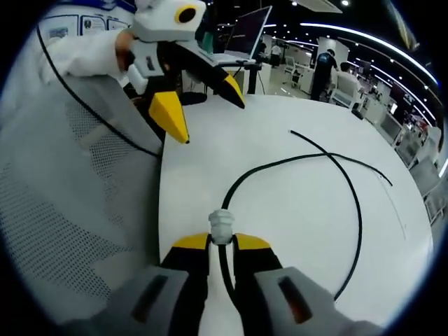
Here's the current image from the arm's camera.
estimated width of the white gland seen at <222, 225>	2 cm
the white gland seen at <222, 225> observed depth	12 cm
